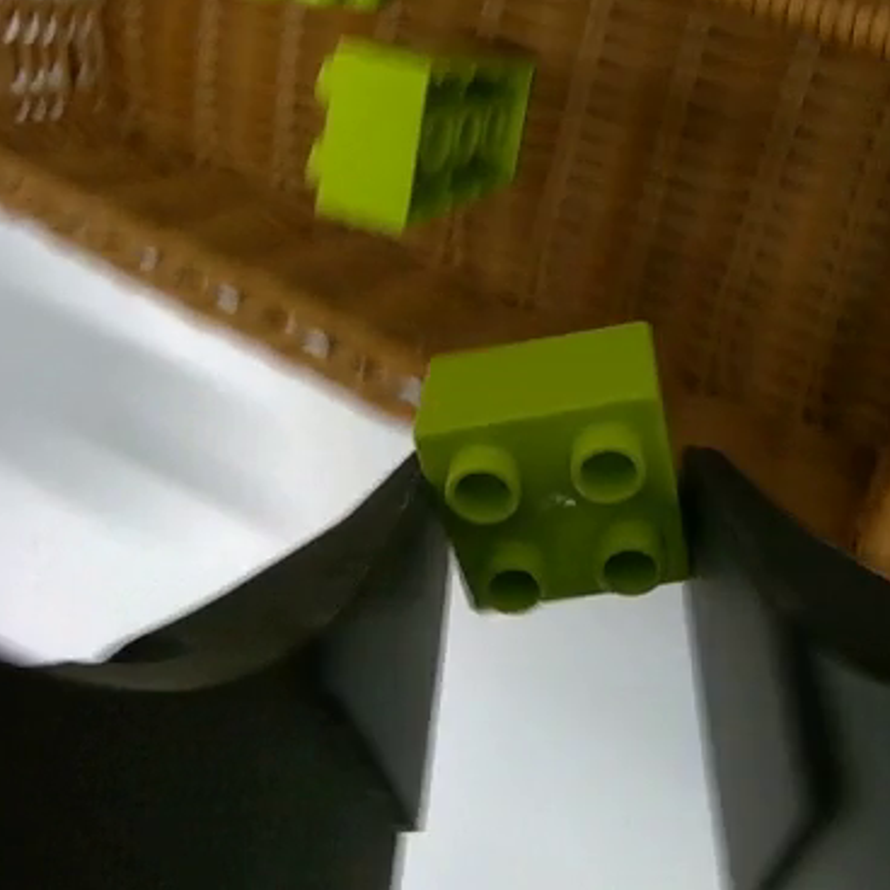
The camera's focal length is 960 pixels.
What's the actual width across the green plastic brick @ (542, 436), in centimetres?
2.9

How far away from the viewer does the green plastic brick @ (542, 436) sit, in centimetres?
11.9

